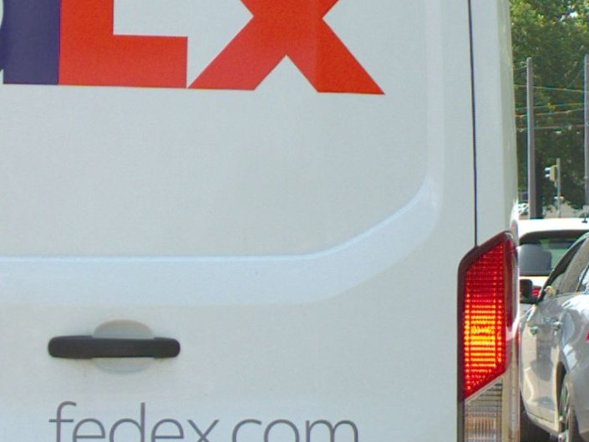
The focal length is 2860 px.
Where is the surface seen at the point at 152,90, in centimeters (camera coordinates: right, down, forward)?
(-26, -23, 517)

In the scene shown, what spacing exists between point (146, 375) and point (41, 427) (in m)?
0.21

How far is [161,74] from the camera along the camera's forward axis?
5218mm

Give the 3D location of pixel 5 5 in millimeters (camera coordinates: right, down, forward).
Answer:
(-525, -388, 5189)

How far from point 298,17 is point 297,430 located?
744 millimetres

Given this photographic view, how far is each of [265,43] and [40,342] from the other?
27.0 inches

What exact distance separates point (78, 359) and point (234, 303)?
0.30 m

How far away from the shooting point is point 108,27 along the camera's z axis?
17.0 ft

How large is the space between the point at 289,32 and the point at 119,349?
0.66 metres

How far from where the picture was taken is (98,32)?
5229 mm

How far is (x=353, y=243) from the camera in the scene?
522 centimetres

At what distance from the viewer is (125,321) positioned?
203 inches

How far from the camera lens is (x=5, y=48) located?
5.18m

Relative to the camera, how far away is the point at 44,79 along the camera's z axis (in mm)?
5160

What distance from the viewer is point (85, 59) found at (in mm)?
5206

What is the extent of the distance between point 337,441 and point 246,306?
294 mm

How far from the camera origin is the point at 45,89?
5.15 metres

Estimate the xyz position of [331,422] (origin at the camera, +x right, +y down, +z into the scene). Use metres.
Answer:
(0.07, 0.36, 5.17)
